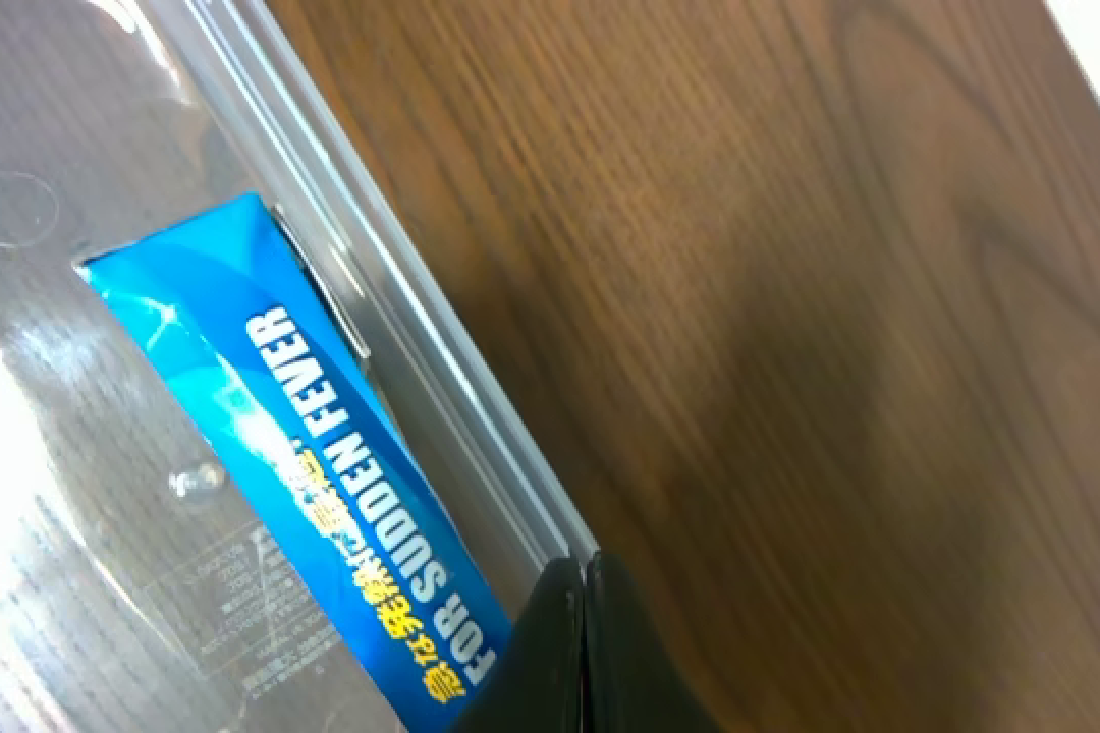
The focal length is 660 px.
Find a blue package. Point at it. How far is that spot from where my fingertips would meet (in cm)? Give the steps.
Where the fingertips would meet: pixel (581, 606), depth ≈ 9.5 cm
Blue package: pixel (206, 292), depth ≈ 8.8 cm
Ahead = object depth − fingertip depth = 8.8 − 9.5 = -0.7 cm
Right of the fingertips ≈ -5.0 cm
Down from the fingertips ≈ -4.4 cm
Straight-line distance = √(ahead² + right² + down²) = √((-0.7)² + (-5.0)² + (-4.4)²) = 6.7 cm
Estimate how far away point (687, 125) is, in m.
0.240
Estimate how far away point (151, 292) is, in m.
0.086
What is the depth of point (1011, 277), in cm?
28.3
